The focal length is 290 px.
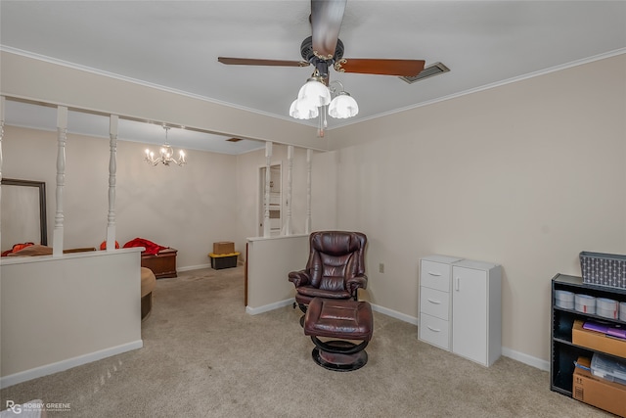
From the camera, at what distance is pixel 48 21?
192cm

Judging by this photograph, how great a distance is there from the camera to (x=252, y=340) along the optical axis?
2953 mm

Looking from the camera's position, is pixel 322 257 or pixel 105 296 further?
pixel 322 257

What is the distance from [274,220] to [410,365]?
391 cm

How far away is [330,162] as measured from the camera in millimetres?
4457

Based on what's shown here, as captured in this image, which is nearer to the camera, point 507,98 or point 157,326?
point 507,98

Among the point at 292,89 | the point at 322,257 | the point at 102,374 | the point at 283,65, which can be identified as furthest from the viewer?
the point at 322,257

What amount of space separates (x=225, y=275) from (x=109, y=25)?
439 centimetres

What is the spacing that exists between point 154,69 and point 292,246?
8.39 ft

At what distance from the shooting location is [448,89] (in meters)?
2.94

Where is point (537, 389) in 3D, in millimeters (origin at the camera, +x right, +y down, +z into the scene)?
(1711, 1372, 2227)

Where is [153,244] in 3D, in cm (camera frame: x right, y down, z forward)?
(-291, 64, 532)

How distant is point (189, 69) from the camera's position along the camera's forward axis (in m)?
2.56

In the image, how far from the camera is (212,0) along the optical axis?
1692mm

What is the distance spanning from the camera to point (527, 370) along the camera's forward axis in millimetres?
2479

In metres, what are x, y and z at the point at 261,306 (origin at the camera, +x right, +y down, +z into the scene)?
(-0.65, 1.24, 3.71)

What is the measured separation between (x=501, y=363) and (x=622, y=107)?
7.38ft

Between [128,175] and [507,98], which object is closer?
[507,98]

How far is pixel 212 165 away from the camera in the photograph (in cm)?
636

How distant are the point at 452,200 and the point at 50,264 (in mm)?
3744

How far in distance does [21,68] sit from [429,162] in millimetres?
3783

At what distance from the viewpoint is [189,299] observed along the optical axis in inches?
165

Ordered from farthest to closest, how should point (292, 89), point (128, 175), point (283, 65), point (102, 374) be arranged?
point (128, 175)
point (292, 89)
point (102, 374)
point (283, 65)
